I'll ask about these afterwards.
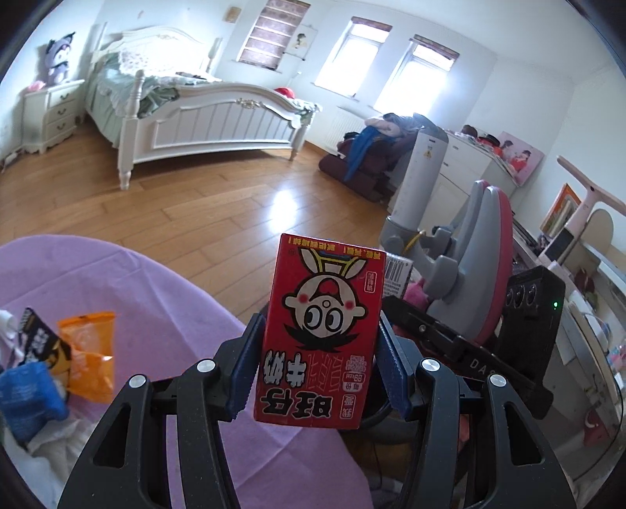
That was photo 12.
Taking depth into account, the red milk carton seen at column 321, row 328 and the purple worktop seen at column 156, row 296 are 7 inches apart.
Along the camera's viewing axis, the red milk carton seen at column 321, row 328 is 4 inches out.
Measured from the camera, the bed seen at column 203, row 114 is 49 inches away.
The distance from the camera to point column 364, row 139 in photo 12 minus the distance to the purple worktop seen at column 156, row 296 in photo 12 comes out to 79 inches.
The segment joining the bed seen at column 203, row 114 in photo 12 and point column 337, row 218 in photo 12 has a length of 49 inches.
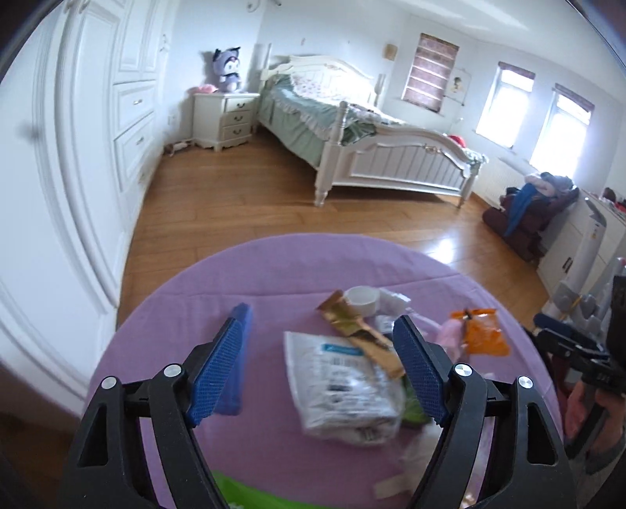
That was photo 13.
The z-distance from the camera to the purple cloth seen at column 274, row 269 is 10 inches.
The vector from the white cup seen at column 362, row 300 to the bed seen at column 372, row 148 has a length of 58 inches.
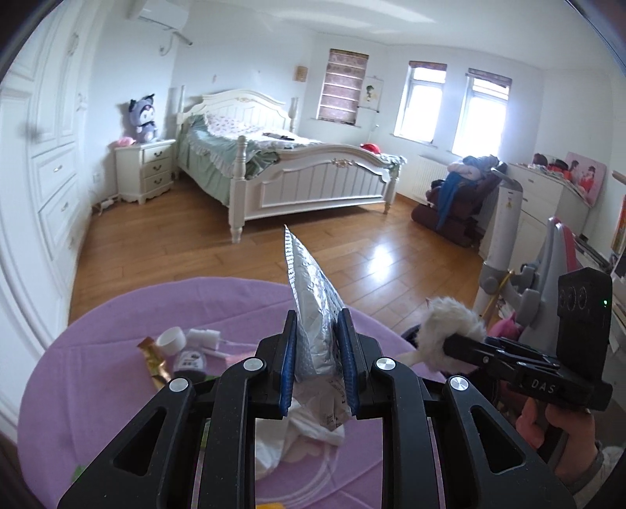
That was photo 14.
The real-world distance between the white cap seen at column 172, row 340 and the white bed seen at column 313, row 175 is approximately 67 inches.
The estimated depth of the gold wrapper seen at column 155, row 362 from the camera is 8 inches.
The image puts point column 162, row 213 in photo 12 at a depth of 42 inches.
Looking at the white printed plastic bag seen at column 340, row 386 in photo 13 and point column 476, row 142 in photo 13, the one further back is point column 476, row 142 in photo 13.
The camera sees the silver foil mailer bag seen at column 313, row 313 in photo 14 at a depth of 4 inches.
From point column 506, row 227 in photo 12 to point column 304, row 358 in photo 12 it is 17 inches.
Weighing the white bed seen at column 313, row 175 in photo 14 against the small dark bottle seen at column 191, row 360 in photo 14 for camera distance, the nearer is the small dark bottle.
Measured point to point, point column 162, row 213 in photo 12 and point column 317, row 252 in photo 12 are 50 inches apart.
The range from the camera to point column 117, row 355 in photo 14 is 8 inches.
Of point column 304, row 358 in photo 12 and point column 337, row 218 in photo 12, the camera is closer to point column 304, row 358 in photo 12.
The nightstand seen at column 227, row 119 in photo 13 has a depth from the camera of 78 inches.
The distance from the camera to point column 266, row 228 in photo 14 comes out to 72 inches.
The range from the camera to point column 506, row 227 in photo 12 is 13 inches.
